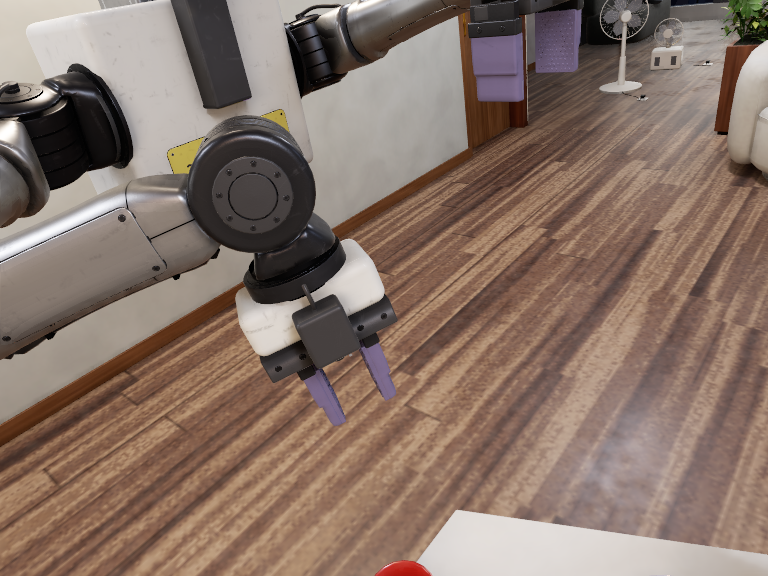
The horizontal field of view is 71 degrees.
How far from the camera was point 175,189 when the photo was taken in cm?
30.8

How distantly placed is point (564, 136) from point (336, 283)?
4.617 metres

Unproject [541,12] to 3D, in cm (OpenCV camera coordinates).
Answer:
(14.3, -25.0, 49.2)

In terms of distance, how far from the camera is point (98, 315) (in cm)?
241.9

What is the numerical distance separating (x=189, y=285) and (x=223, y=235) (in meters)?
2.581

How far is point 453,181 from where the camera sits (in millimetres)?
4023

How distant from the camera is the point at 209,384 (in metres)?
2.365

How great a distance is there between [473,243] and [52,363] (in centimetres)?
216.8

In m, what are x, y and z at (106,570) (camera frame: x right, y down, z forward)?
(-0.843, 0.858, 1.649)

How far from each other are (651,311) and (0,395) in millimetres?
2716

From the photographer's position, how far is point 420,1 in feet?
2.479

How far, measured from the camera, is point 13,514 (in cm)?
190.0

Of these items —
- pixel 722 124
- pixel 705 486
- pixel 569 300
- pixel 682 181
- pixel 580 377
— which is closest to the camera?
pixel 705 486

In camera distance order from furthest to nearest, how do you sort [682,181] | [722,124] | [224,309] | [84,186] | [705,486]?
[722,124]
[682,181]
[224,309]
[84,186]
[705,486]

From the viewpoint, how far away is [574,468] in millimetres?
1701

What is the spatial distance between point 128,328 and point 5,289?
2448 millimetres

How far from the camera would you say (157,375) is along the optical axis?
2.484 meters

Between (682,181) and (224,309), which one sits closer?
(224,309)

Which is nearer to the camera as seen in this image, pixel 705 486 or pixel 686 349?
pixel 705 486

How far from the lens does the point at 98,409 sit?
233.6 centimetres

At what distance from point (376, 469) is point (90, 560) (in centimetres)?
92.9

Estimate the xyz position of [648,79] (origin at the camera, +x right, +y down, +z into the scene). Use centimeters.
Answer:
(277.8, -219.0, 569.9)

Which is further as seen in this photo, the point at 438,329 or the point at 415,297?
the point at 415,297
